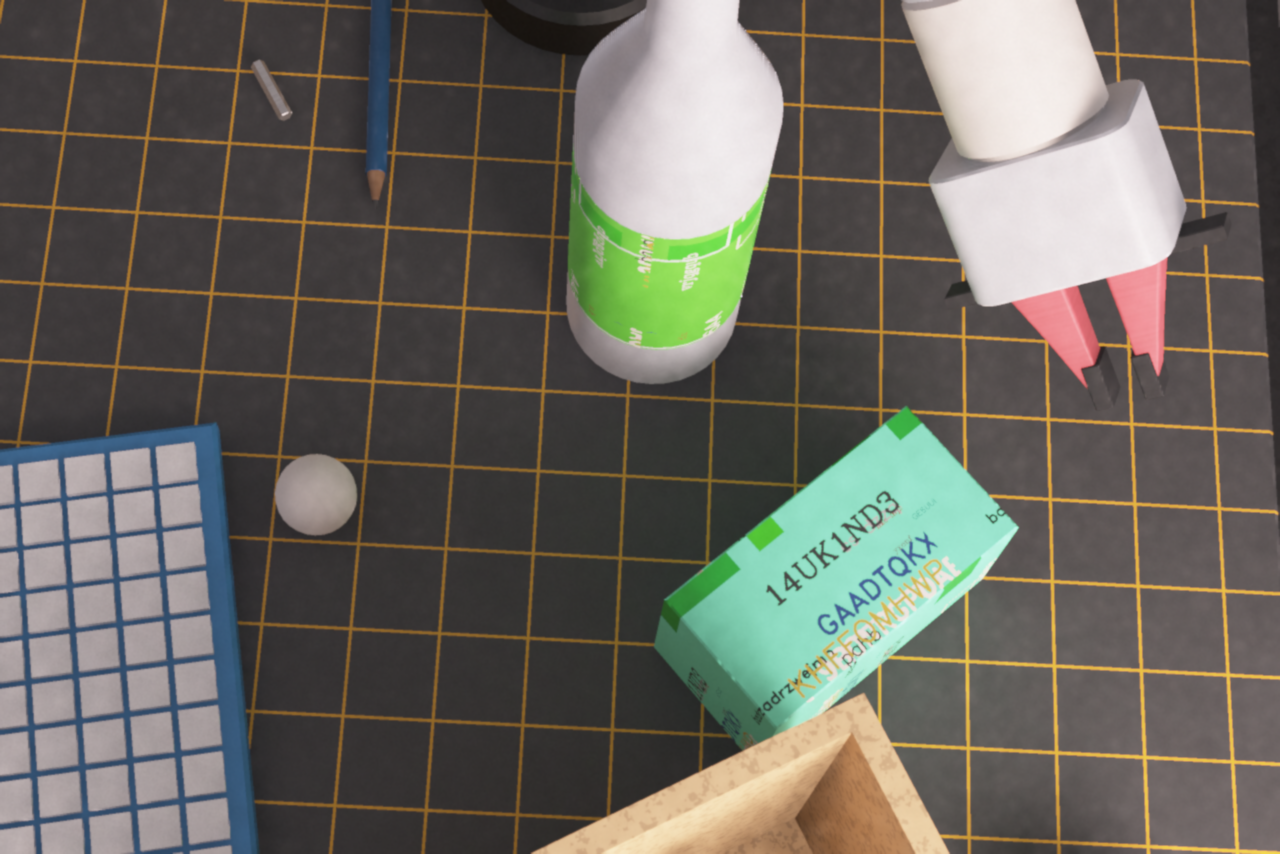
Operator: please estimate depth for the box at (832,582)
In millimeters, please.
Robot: 851
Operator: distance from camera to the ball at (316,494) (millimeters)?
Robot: 896
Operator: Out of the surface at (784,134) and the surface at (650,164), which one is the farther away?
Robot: surface at (784,134)
